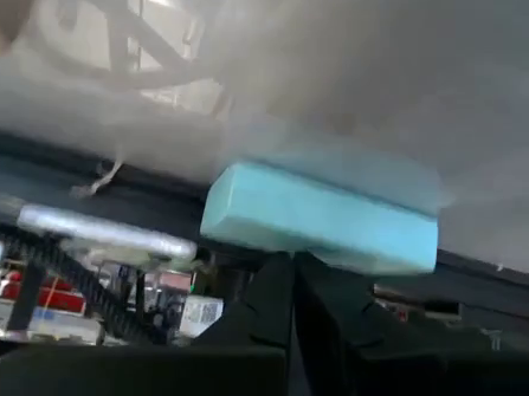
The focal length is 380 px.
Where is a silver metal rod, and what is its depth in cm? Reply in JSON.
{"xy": [105, 232], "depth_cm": 11.0}
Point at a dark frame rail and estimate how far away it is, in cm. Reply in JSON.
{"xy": [24, 141], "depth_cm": 10.5}
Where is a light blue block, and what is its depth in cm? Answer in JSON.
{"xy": [324, 215], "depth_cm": 9.5}
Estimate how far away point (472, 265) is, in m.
0.143
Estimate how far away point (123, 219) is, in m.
0.112
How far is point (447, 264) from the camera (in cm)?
14.2
